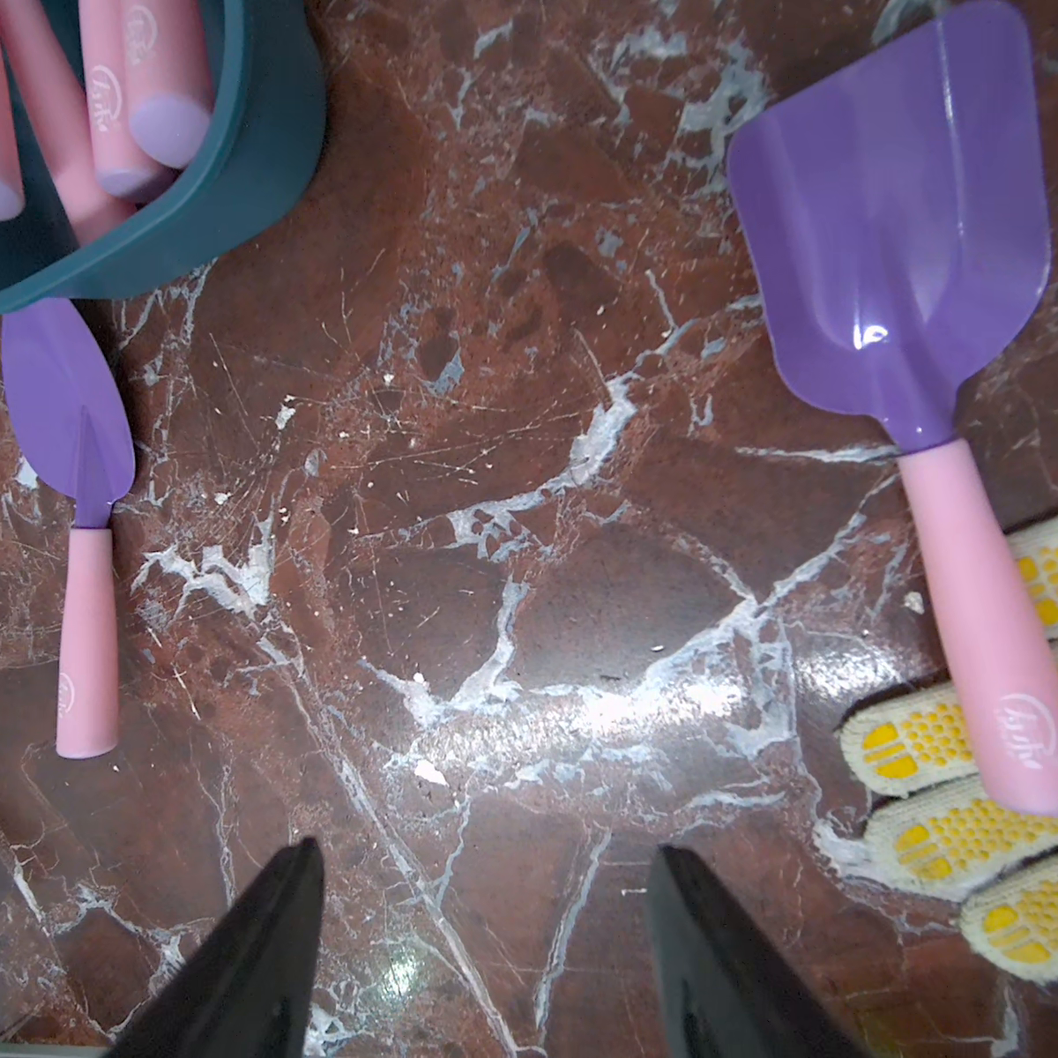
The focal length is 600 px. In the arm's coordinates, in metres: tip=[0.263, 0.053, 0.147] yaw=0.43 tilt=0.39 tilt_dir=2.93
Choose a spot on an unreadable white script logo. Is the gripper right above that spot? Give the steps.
Unreadable white script logo: at (1028, 726)
Where the gripper would land: (603, 585)
Offset right in the image ≈ 0.123 m
Offset up in the image ≈ -0.016 m
Image right, in the arm's axes = (cos(yaw), sin(yaw)) = (cos(0.43), sin(0.43)) = (0.909, 0.417)
Image up, in the arm's axes = (-sin(yaw), cos(yaw)) = (-0.417, 0.909)
Move = offset right * image right + offset up * image up = 0.123 * (0.909, 0.417) + (-0.016) * (-0.417, 0.909) = (0.118, 0.037) m
New position = tip + move = (0.263, 0.053) + (0.118, 0.037) = (0.381, 0.090) m
Length of the move = sqrt(0.118^2 + 0.037^2) = 0.124 m
Lined up (within 0.02 m)? 0.124 >= 0.02, so no
